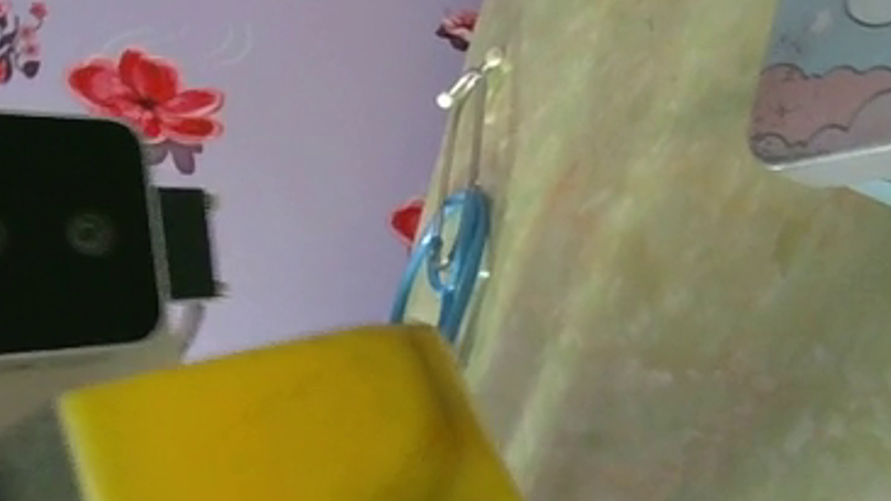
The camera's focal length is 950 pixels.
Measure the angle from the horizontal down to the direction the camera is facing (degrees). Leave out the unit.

17

